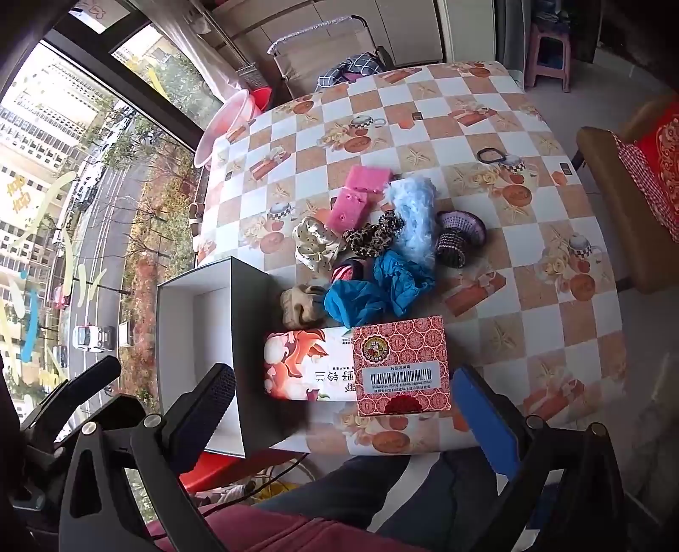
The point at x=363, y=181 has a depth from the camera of 0.40 meters.
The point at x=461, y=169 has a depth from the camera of 0.37 meters.
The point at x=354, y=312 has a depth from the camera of 0.29 meters.
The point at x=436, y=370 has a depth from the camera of 0.19 meters.
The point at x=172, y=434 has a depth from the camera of 0.06 meters.
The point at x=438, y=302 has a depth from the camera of 0.34 meters.
